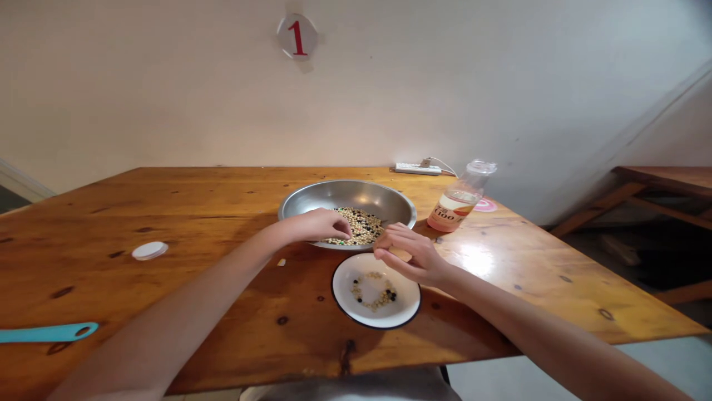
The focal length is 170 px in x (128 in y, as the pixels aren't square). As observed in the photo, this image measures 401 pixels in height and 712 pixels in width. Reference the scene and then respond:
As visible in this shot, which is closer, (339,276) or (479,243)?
(339,276)

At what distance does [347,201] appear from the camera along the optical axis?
0.390 metres

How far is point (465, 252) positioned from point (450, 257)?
3.8cm

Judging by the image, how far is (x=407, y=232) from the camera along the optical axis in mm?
229

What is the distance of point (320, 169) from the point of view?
0.674m

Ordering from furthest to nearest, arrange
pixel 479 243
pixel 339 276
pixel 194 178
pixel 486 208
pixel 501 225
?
1. pixel 194 178
2. pixel 486 208
3. pixel 501 225
4. pixel 479 243
5. pixel 339 276

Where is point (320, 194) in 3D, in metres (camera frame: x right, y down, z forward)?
(-0.063, -0.018, 0.388)

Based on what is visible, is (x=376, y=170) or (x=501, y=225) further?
(x=376, y=170)

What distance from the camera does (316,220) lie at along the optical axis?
0.796ft

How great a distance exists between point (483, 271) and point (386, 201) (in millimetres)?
230

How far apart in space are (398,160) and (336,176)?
284 millimetres

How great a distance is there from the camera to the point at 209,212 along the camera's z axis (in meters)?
0.412

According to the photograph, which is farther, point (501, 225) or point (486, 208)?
point (486, 208)

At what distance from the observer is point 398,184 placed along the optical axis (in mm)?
592

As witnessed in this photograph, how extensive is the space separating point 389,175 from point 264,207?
1.479 ft

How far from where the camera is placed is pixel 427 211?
17.70 inches

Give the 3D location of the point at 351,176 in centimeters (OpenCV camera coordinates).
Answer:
(0.8, -11.4, 62.3)

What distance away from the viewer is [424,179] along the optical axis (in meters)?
0.642

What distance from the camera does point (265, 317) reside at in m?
0.219

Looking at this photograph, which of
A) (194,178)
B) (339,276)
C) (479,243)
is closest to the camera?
(339,276)

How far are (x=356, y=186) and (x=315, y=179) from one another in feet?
0.852

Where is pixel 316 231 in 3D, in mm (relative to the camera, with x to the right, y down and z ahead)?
(-43, 54, 234)

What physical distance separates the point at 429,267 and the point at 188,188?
2.147ft
